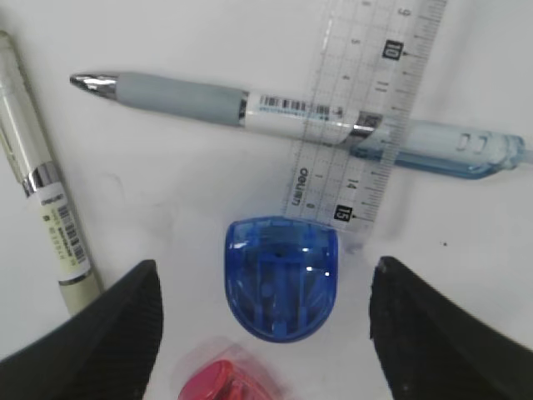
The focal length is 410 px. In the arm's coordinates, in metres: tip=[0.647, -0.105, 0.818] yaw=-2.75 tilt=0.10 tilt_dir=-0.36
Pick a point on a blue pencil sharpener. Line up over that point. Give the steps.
Blue pencil sharpener: at (282, 277)
Where the gripper would land: (265, 252)
Error right in the picture: about 0.006 m
Error up in the picture: about -0.009 m
Picture right, in the arm's axes = (cos(yaw), sin(yaw)) = (cos(-2.75), sin(-2.75)) = (-0.924, -0.382)
Picture up, in the arm's axes = (-sin(yaw), cos(yaw)) = (0.382, -0.924)
Move = error right * picture right + error up * picture up = 0.006 * (-0.924, -0.382) + (-0.009) * (0.382, -0.924) = (-0.009, 0.006) m
New position = tip + move = (0.647, -0.105) + (-0.009, 0.006) = (0.638, -0.099) m
Distance to move = sqrt((-0.009)^2 + 0.006^2) = 0.011 m
Lined up before the move (within 0.02 m)? 0.011 < 0.02, so yes
